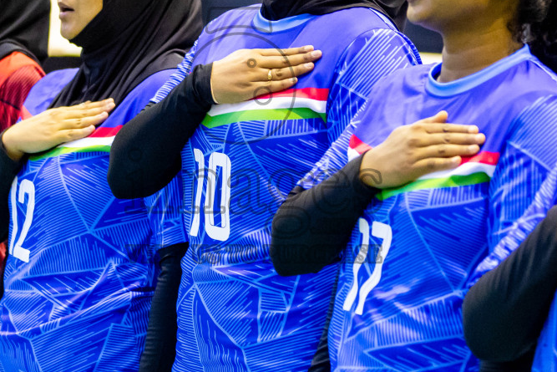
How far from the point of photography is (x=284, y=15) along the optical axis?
4866mm

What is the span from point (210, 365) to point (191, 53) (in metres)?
0.77

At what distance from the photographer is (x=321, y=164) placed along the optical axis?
4435 millimetres

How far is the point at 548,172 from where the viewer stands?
12.9 ft

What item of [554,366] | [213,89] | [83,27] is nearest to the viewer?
[554,366]

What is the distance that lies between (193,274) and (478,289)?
3.82ft

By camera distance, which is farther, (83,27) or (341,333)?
(83,27)

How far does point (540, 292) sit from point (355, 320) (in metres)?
0.60

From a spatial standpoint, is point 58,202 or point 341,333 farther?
point 58,202

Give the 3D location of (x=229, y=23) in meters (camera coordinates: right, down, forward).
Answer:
(-0.09, -0.31, 5.05)

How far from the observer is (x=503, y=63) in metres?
4.15

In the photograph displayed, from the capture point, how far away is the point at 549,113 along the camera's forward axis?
3987 millimetres

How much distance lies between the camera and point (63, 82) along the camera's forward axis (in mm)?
5848

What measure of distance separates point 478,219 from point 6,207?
1735 mm

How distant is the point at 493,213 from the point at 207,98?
2.71 ft

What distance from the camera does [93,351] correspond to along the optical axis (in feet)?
17.0

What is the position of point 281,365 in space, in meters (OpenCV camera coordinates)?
(0.00, 0.30, 4.51)

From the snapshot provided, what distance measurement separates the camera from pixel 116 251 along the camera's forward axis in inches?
208

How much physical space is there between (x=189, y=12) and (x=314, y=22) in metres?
1.18

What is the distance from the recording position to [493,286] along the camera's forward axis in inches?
145

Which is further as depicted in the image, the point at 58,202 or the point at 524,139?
the point at 58,202

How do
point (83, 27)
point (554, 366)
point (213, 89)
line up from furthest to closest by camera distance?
1. point (83, 27)
2. point (213, 89)
3. point (554, 366)

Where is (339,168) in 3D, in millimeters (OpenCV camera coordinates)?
(99, -29, 4376)
